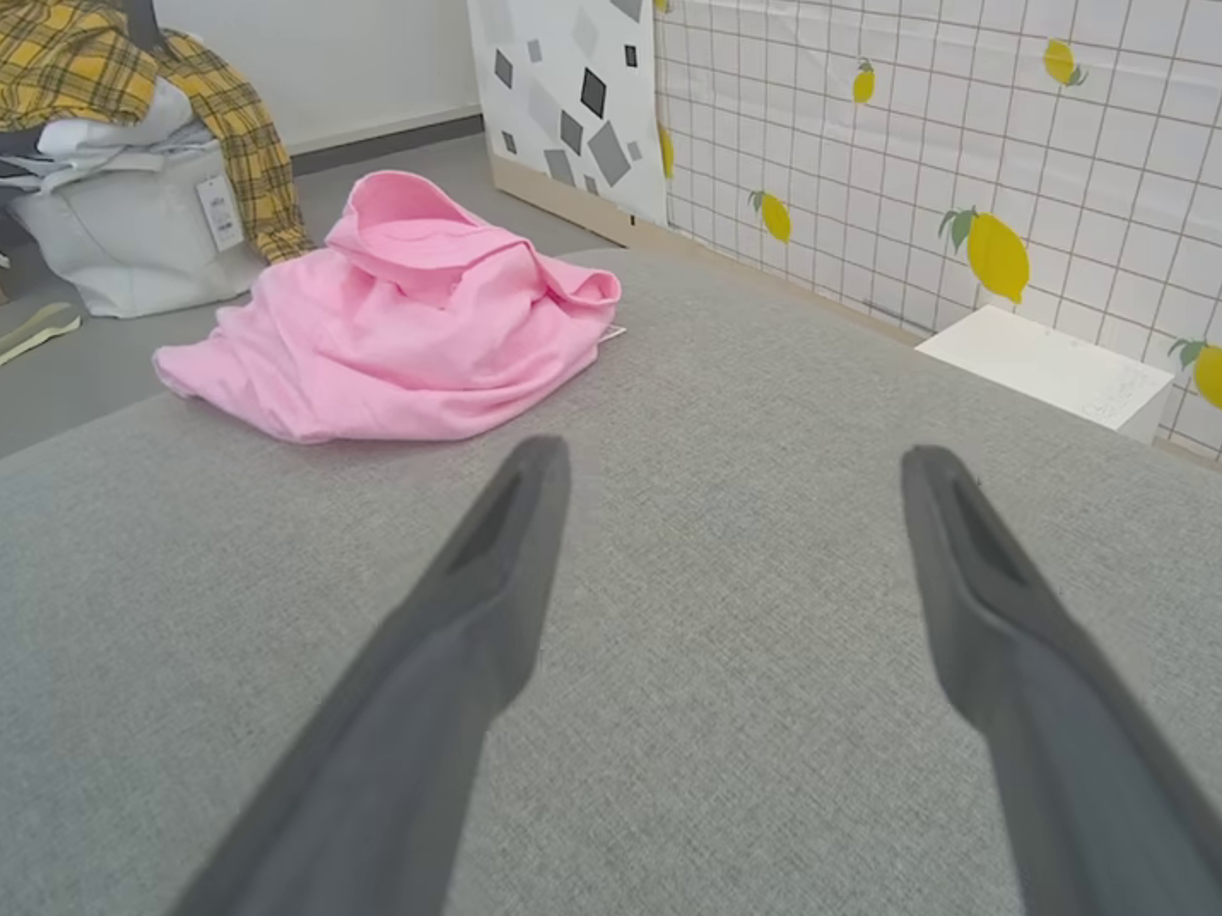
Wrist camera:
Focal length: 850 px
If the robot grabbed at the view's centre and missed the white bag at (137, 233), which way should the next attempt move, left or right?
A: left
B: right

A

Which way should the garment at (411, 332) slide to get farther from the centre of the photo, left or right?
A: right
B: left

B

